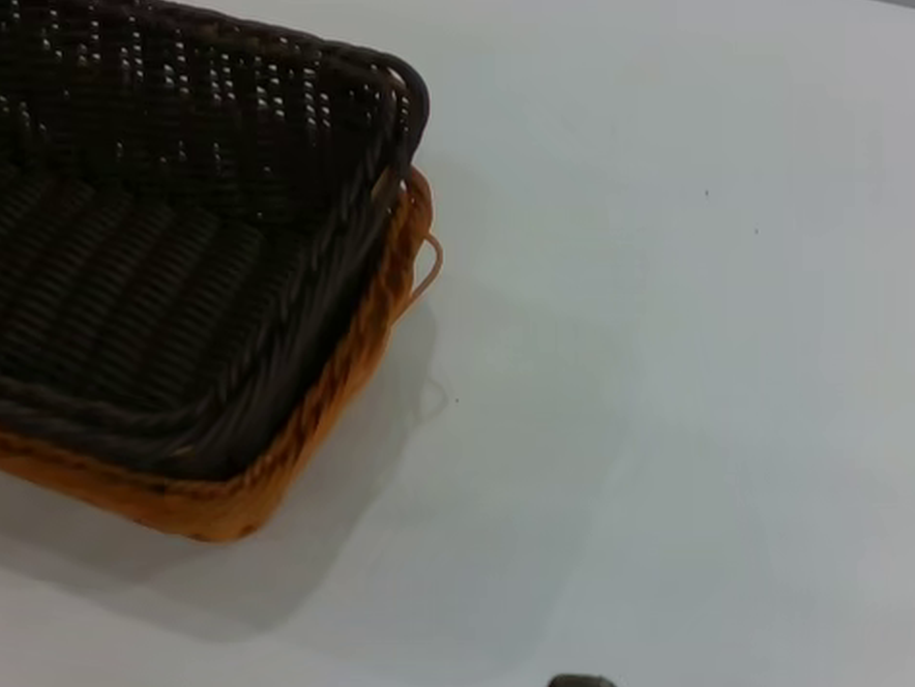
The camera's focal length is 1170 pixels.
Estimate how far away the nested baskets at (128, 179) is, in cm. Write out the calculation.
Physical size ≈ 21.0 cm
Edges: (42, 485), (178, 4)
Size in the image = sqrt((178 - 42)^2 + (485 - 4)^2) = 500 px
Distance from the camera = focal length * physical size / size in the image = 1170 * 21.0 / 500 = 49.1 cm
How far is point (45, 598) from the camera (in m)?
0.51
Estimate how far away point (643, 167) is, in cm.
65.6
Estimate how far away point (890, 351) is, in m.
0.59
